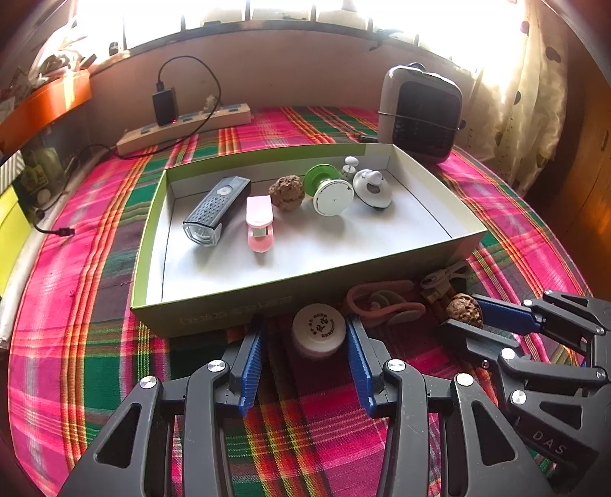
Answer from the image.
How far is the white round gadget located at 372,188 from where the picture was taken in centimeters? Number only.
19.1
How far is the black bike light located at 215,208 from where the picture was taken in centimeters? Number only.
15.4
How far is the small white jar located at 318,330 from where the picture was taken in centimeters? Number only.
10.8
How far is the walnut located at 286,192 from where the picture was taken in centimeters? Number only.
17.0
